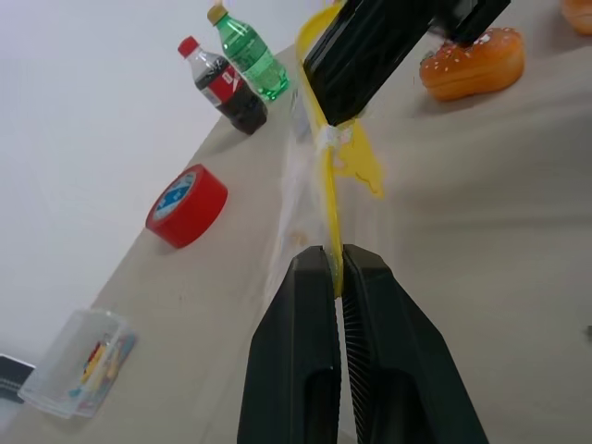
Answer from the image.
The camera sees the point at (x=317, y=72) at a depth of 5.2 inches.
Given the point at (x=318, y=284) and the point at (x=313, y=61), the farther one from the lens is the point at (x=313, y=61).
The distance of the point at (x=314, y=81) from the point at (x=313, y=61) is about 0.3 inches.
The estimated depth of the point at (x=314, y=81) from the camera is 5.3 inches.
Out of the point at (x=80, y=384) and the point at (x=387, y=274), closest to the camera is the point at (x=387, y=274).
